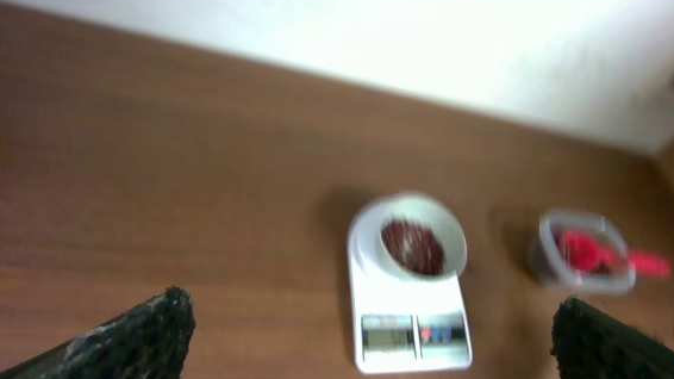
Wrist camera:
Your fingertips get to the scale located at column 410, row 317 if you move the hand 3.7 cm right, 29.3 cm down and 28.5 cm forward.
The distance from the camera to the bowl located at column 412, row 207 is 53.0 cm.
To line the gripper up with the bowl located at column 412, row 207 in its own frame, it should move 4.3 cm right and 19.6 cm down.
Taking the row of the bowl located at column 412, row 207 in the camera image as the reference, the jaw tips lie below it.
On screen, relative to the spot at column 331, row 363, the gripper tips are higher.
